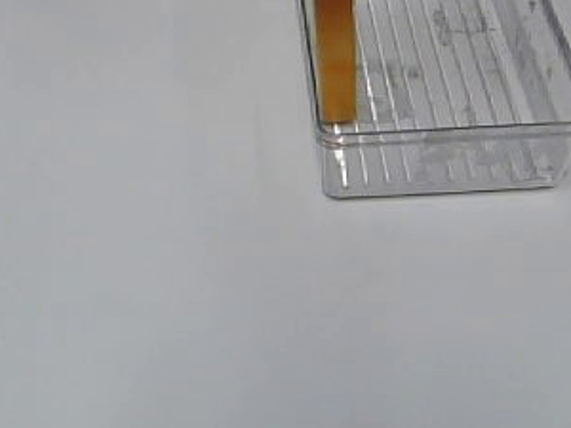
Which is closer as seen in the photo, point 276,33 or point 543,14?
point 543,14

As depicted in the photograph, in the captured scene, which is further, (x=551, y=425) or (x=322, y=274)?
(x=322, y=274)

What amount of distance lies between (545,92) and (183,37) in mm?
212

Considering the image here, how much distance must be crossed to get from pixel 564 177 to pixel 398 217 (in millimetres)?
92

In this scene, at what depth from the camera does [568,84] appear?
479 millimetres

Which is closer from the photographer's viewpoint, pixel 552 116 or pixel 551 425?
pixel 551 425

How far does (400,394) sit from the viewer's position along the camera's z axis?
40.6cm

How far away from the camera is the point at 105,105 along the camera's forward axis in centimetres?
52.6

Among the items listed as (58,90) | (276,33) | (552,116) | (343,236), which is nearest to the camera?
(343,236)

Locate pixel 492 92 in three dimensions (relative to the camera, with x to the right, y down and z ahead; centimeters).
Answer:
(11.6, -6.8, 53.6)

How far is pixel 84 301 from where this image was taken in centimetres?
43.6

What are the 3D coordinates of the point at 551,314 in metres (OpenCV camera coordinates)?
(0.121, 0.046, 0.436)

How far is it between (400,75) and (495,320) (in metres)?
0.173

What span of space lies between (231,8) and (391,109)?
0.130 meters

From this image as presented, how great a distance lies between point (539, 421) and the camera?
1.308ft

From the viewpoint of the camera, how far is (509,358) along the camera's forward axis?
41.9 cm

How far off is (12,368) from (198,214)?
0.395 feet

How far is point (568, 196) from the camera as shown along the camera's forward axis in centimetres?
48.5

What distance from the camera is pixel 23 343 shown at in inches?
16.53

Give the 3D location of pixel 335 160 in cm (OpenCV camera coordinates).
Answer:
(2.5, -2.7, 47.5)

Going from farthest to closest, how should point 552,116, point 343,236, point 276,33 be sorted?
point 276,33
point 552,116
point 343,236

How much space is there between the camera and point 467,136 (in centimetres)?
45.6

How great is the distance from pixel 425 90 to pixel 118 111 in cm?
17.3
